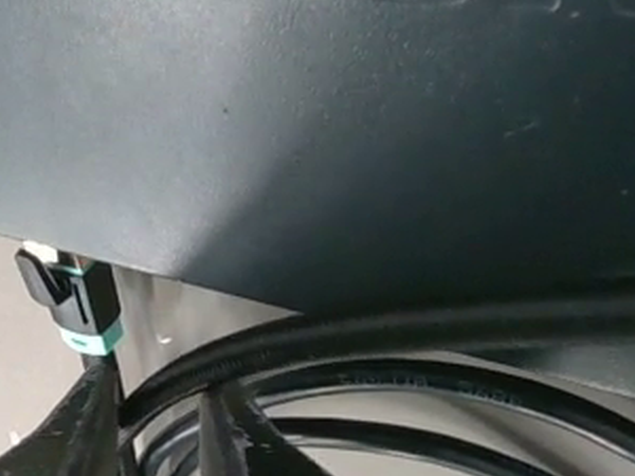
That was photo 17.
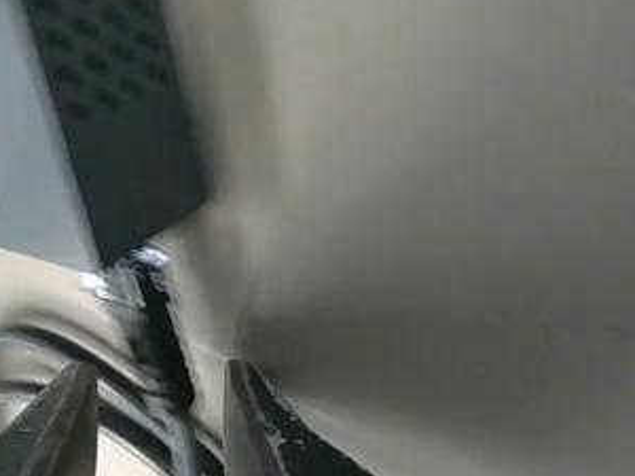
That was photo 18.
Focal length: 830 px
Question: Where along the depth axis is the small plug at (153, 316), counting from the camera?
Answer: 14.2 cm.

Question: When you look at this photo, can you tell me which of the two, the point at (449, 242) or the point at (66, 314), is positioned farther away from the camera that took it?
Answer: The point at (66, 314).

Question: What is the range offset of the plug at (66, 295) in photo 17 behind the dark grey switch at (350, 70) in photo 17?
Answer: 5.2 cm.

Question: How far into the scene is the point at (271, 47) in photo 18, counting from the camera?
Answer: 11.3 cm.

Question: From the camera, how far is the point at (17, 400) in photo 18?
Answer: 21.5 cm.

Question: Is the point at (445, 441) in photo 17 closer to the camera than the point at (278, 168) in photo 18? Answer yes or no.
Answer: No.

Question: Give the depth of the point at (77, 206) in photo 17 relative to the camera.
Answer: 11.8 cm.

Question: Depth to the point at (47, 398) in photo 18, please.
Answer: 11.6 cm.

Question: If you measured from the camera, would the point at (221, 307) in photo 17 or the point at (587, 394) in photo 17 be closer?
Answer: The point at (587, 394) in photo 17.

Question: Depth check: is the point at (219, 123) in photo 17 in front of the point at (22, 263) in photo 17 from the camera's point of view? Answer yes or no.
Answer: Yes.

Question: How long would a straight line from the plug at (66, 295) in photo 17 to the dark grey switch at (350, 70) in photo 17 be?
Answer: 7.5 cm.

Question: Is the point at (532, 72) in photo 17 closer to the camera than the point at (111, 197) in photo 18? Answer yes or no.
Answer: Yes.

